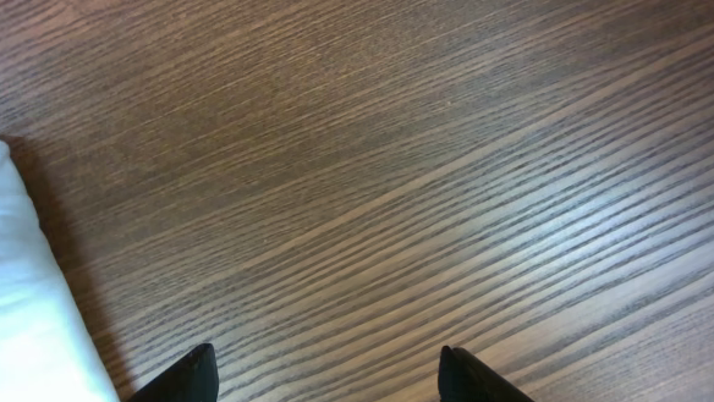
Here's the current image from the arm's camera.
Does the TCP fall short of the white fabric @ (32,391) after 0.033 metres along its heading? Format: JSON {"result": true}
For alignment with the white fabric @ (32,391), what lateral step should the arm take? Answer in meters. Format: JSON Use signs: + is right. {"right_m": -0.140}
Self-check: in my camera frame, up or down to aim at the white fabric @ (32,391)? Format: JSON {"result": "down"}
